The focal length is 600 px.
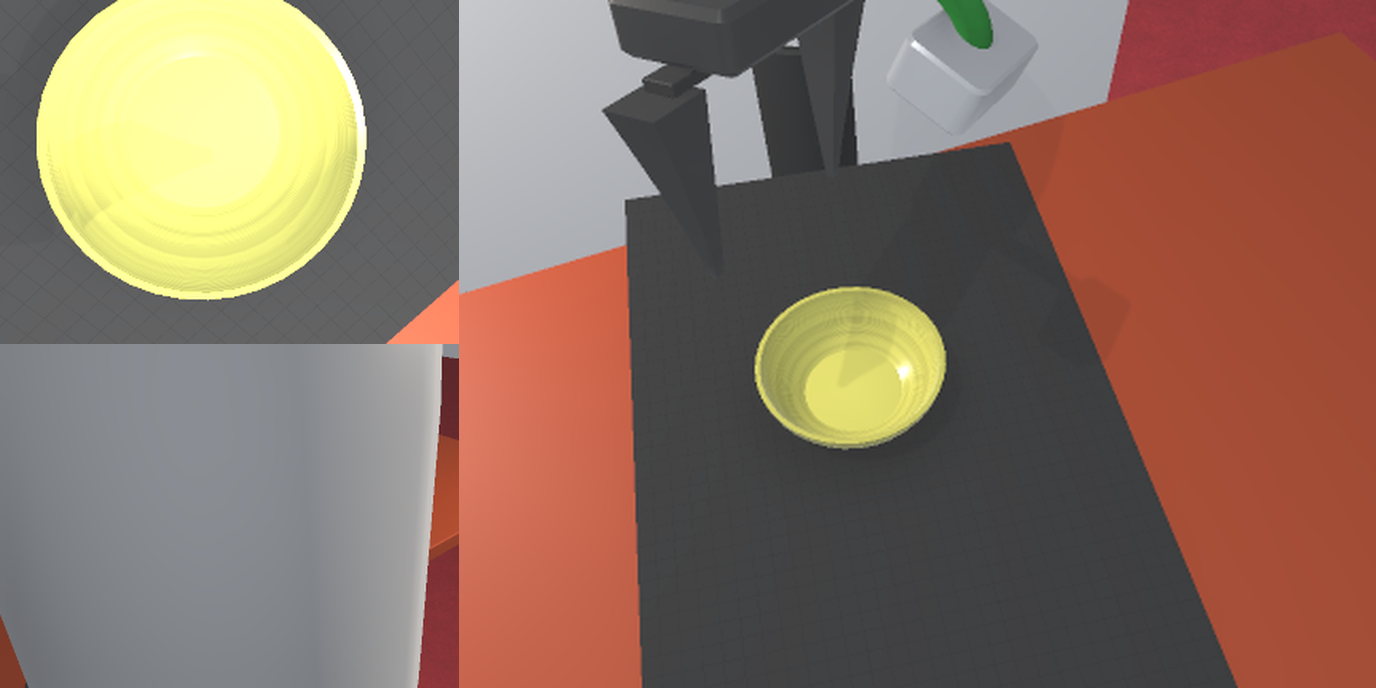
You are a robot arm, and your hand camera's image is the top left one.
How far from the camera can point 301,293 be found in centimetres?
27.8

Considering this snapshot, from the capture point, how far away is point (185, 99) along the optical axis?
0.244 metres

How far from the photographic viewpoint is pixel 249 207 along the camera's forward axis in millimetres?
256

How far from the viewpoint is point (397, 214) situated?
27.2 cm

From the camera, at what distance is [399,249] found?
277 millimetres

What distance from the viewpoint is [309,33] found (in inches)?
8.39

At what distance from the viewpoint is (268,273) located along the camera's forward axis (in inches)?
9.32

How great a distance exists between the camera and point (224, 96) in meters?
0.246
